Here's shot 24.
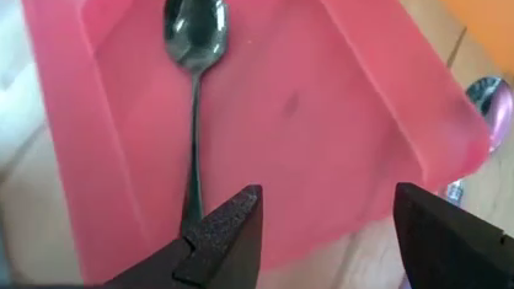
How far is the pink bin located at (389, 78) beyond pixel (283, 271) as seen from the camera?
3.4 centimetres
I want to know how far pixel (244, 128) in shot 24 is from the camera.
25.7 centimetres
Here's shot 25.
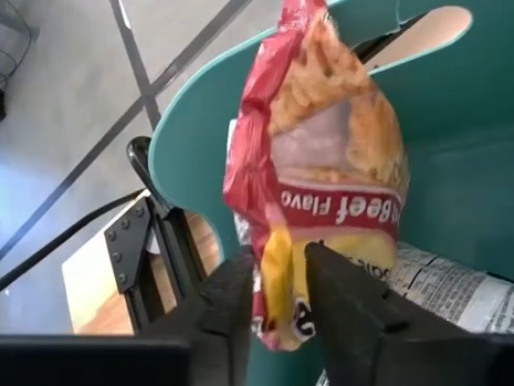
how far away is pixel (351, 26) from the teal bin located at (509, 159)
11.7 centimetres
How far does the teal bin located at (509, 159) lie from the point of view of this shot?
17.8 centimetres
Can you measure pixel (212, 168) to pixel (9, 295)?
261.6 centimetres
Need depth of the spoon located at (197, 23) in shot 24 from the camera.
26.3 centimetres
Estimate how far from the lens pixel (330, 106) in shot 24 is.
25.6 centimetres
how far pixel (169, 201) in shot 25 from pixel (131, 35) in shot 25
196.9 centimetres
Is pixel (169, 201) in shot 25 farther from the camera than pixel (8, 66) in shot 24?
nope
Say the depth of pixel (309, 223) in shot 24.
23.2 centimetres
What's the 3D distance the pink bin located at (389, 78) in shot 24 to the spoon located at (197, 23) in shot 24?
13.2 centimetres
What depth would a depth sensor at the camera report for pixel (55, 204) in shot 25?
204.2 centimetres
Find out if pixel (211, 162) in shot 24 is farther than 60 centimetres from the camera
nope
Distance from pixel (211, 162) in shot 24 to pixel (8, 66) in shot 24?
16.5 centimetres
